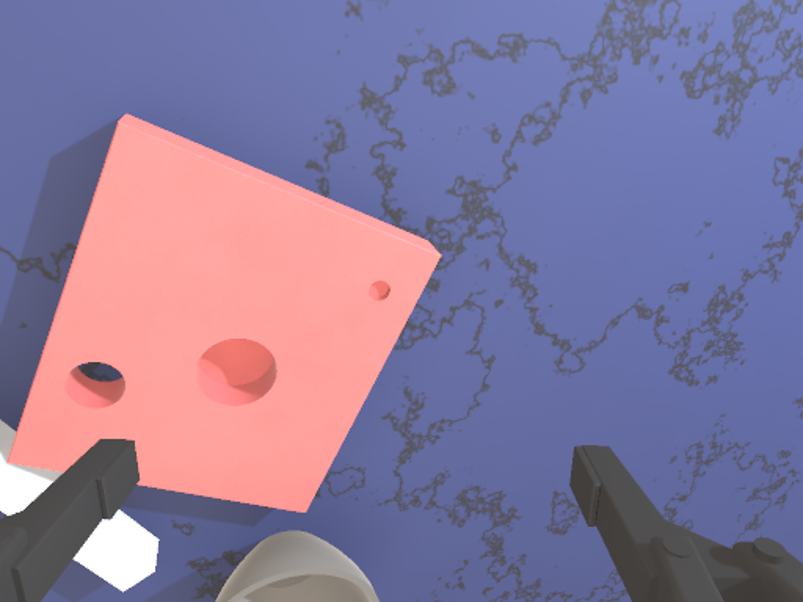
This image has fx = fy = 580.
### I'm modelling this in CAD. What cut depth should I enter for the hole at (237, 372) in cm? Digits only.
1.6

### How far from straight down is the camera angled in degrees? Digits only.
30

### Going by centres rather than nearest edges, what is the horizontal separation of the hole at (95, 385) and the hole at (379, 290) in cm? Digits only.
11.6

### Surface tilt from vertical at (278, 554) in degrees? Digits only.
24

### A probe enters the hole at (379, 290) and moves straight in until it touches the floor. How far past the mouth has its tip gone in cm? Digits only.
0.4

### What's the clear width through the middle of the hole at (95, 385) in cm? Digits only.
2.1

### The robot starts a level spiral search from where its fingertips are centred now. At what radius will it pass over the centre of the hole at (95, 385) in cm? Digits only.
8.9

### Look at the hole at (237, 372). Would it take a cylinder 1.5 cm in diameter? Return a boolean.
True

